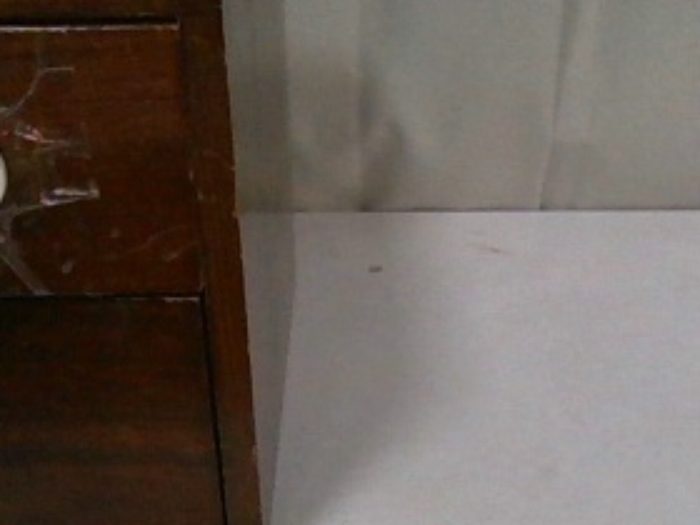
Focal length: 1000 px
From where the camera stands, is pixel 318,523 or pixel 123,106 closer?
pixel 123,106
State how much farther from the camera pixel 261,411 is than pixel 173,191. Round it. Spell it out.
six centimetres
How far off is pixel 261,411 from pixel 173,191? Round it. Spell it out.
ten centimetres
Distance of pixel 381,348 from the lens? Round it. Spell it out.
fifty-three centimetres
